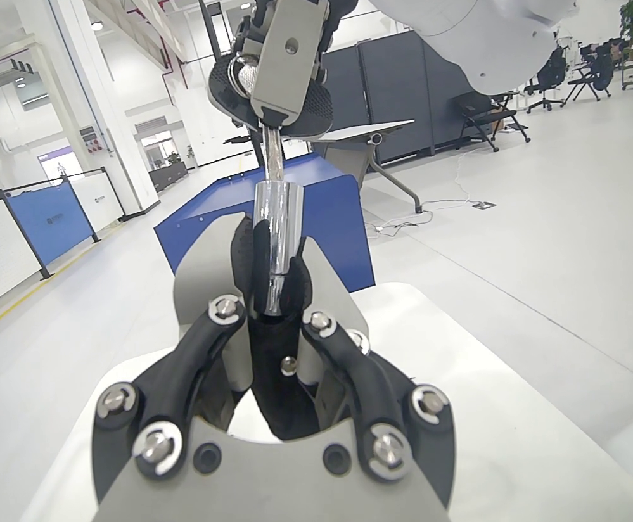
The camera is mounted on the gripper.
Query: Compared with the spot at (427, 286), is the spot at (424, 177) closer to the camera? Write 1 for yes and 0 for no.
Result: 0
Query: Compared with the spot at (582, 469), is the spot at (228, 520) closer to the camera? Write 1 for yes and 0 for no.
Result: 1
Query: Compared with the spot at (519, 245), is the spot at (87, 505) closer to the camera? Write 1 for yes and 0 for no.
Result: 1
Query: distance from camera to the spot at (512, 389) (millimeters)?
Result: 355mm
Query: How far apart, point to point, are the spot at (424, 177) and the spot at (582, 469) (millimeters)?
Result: 3551mm
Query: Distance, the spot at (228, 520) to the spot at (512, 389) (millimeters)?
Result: 391mm
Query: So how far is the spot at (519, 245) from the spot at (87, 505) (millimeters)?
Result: 2126mm
